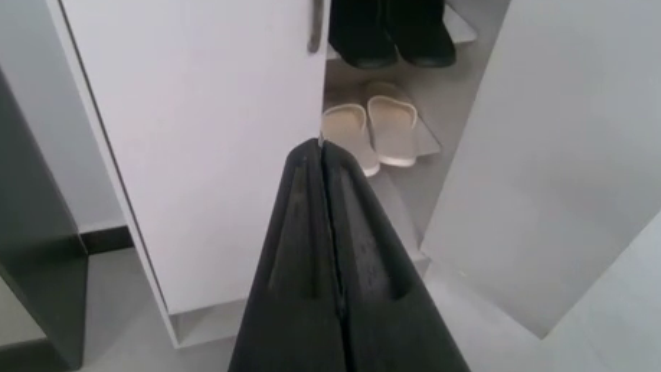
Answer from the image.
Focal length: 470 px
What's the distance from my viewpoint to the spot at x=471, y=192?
0.76 meters
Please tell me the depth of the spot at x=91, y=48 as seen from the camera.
0.42 meters
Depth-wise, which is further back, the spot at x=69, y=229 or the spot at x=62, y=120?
the spot at x=69, y=229
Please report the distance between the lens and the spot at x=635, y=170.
0.58 meters
